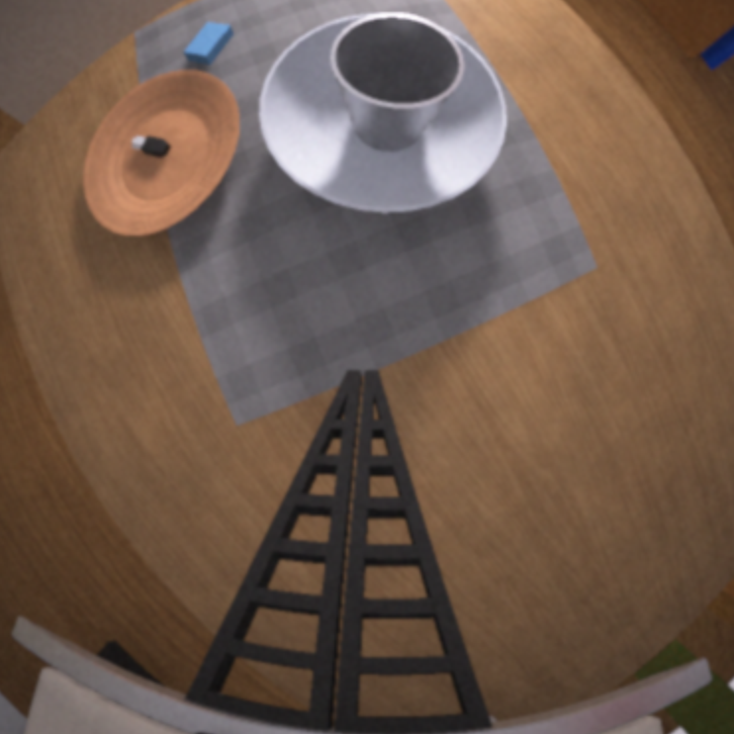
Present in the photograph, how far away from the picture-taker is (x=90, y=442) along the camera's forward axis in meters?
0.297

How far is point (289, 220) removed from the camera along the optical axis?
0.917 ft

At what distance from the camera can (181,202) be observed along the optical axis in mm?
263

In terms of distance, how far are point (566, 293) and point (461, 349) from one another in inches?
4.26

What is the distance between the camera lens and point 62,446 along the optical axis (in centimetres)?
97.5

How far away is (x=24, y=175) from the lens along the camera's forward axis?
10.47 inches

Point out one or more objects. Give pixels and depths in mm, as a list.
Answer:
- block (208, 42): 242 mm
- cup (394, 74): 235 mm
- plug (151, 145): 253 mm
- plate (171, 179): 269 mm
- bowl (367, 171): 271 mm

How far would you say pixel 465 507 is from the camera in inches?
12.09

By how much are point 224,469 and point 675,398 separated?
44.4 cm

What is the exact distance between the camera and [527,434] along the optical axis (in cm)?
30.2

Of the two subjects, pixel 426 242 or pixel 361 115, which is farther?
pixel 426 242

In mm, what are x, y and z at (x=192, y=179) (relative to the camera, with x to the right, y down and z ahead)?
(-152, -154, 269)

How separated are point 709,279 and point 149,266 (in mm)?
578

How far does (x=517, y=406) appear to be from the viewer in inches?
11.76

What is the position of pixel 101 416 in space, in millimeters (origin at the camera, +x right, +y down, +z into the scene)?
(-248, 57, 294)

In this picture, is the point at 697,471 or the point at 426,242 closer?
the point at 426,242

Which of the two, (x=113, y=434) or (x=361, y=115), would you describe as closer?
(x=361, y=115)

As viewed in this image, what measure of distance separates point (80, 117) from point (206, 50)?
17.0 centimetres
